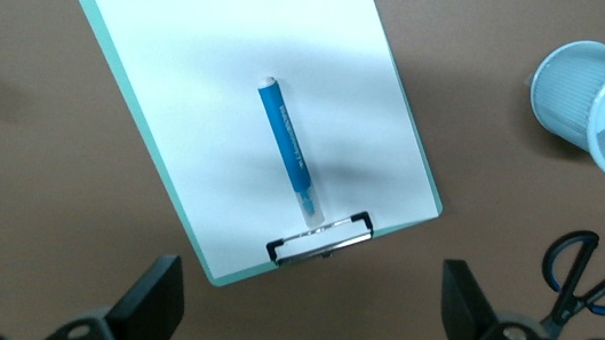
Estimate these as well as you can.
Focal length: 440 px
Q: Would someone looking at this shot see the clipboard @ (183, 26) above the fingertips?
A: Yes.
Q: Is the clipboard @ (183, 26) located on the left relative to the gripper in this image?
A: Yes.
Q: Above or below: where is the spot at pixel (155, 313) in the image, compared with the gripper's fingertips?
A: In the image, the spot at pixel (155, 313) is below the gripper's fingertips.
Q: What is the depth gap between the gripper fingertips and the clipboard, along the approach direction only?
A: Close to 206 mm.
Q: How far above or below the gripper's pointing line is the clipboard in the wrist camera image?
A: 103 mm up relative to the gripper axis.
